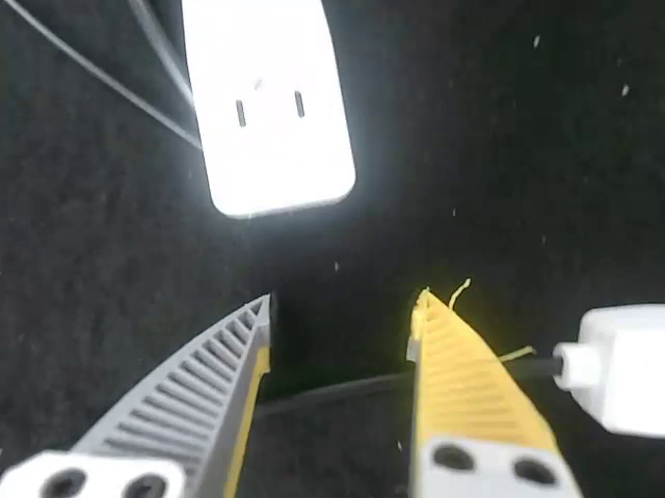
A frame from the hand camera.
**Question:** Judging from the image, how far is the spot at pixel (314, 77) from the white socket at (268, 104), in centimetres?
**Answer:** Just about 1.1 cm.

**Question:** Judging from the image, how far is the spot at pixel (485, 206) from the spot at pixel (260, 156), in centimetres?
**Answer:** Just about 6.3 cm.

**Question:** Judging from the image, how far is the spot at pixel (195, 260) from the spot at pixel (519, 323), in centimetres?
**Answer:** Just about 8.8 cm.

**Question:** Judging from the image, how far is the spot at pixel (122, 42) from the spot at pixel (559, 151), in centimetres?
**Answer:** Just about 11.3 cm.

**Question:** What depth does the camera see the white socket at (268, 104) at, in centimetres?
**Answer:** That's 9.5 cm.

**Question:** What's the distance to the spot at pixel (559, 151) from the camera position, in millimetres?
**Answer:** 124 mm.

